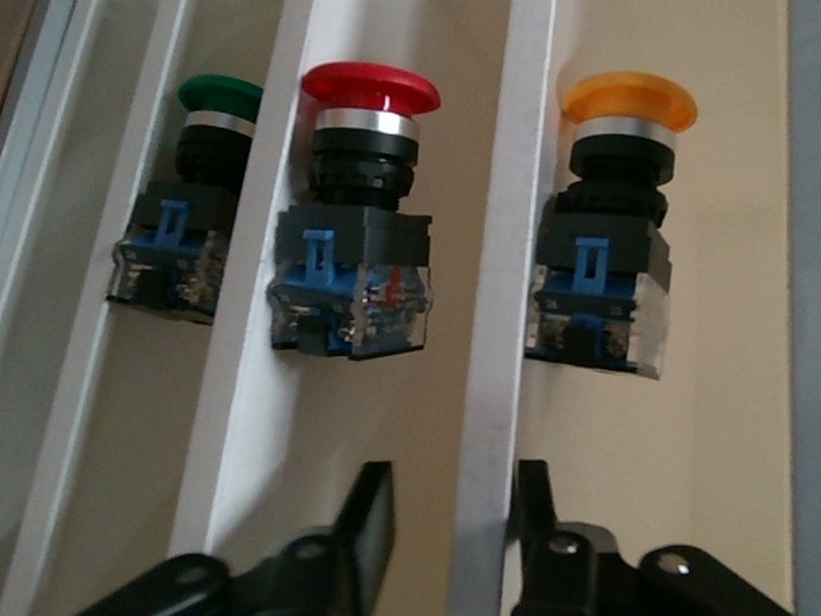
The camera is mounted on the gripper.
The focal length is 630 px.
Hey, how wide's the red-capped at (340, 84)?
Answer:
1.1 cm
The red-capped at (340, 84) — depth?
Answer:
16.5 cm
